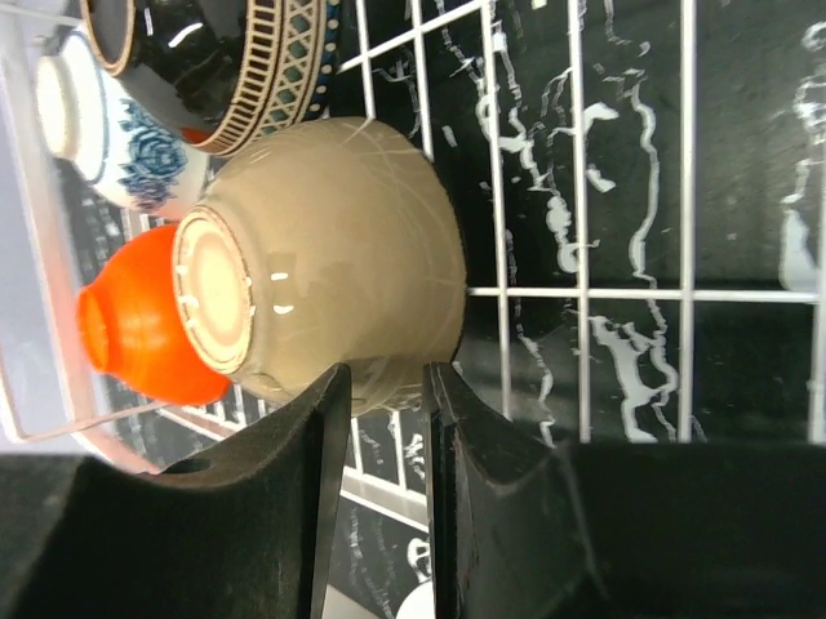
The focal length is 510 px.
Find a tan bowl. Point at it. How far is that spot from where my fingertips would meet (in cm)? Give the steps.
Where the fingertips would meet: at (386, 371), depth ≈ 14.9 cm
Tan bowl: at (349, 258), depth ≈ 14.4 cm
Ahead = object depth - fingertip depth = 14.4 - 14.9 = -0.5 cm
Right of the fingertips ≈ -1.0 cm
Down from the fingertips ≈ -3.3 cm
Distance = √(ahead² + right² + down²) = √((-0.5)² + (-1.0)² + (-3.3)²) = 3.5 cm
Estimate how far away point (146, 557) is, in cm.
3.7
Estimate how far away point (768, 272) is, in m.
0.144
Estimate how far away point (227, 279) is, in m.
0.151
